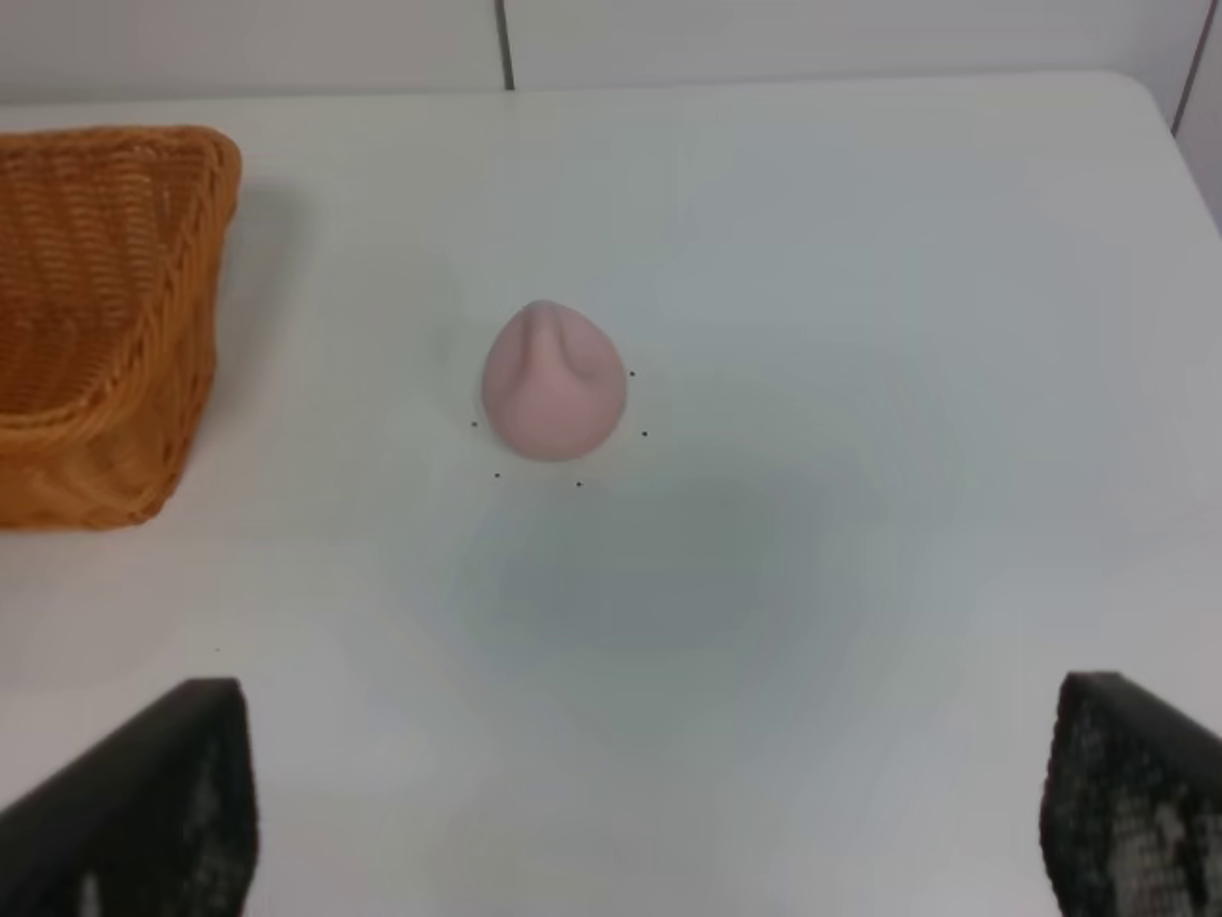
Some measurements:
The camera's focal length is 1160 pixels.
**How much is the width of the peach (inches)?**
2.5 in

